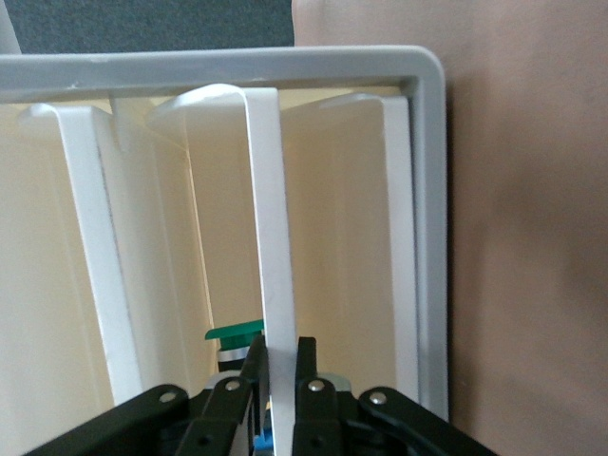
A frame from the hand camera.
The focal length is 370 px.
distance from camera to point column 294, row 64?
14.8 centimeters.
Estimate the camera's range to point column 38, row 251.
20.7 centimeters.
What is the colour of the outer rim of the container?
Light grey.
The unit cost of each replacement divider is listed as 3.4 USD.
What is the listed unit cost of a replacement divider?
3.4 USD.
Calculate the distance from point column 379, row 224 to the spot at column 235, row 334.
9.8 centimeters.
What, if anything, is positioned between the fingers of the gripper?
The edge of an upright white panel is positioned between the gripper's fingers.
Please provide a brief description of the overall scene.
The photo shows an open container with a pale rim and several upright white panels standing inside it. A dark two-fingered gripper reaches in from the bottom of the view, near a small green item. A plain brownish surface lies to the right, and a dark textured surface is visible at the top.
